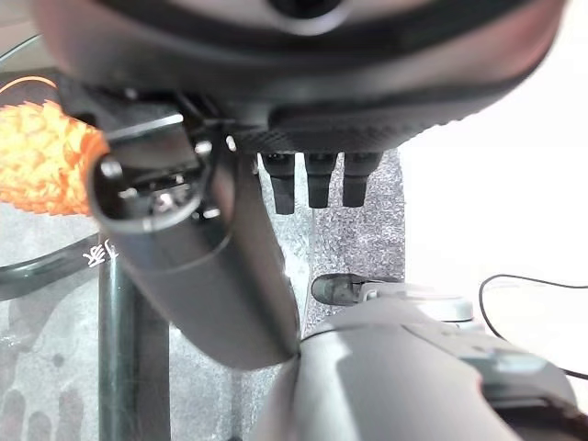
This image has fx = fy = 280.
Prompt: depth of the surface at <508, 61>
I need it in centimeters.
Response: It's about 4.4 centimeters away.

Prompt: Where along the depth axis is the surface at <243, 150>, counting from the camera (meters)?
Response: The camera is 0.069 meters from the surface at <243, 150>.

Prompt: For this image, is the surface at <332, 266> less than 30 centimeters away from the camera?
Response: No

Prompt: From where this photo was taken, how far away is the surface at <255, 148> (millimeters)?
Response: Roughly 71 millimeters.

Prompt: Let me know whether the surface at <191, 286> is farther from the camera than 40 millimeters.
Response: Yes

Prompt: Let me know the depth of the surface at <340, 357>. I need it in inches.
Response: That's 4.1 inches.

